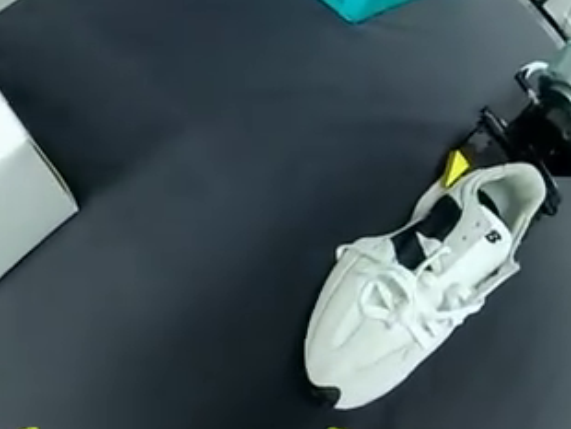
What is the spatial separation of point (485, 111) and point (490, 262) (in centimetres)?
17.7

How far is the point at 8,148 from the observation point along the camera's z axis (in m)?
0.17

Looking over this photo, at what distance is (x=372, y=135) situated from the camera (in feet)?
1.35

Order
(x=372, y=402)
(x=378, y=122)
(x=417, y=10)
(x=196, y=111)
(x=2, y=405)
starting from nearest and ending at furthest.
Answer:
1. (x=2, y=405)
2. (x=372, y=402)
3. (x=196, y=111)
4. (x=378, y=122)
5. (x=417, y=10)

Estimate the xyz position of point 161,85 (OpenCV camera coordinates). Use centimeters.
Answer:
(-11.6, -13.3, 36.2)

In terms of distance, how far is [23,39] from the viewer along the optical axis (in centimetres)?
34.2

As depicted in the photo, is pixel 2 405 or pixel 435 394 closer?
pixel 2 405

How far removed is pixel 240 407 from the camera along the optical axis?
11.55 inches

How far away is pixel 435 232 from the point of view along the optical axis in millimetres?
310

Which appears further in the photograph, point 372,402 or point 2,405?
point 372,402

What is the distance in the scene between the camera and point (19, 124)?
0.18 meters

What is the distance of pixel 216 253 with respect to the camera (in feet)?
1.07

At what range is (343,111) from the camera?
0.41m

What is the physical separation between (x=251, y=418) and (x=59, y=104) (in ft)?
1.14

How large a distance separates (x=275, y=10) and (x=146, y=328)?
0.39 metres

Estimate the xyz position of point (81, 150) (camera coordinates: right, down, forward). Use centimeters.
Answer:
(-18.1, -6.6, 32.0)

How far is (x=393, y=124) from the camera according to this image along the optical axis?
0.42 m

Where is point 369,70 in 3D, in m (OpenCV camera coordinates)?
(0.107, -0.173, 0.441)

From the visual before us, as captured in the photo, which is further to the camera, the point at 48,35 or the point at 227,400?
the point at 48,35

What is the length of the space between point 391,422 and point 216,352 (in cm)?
18.5

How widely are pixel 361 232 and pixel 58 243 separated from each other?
0.28 metres

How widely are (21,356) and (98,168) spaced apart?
7.14 inches

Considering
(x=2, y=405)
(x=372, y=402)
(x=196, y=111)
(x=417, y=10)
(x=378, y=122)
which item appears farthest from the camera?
(x=417, y=10)
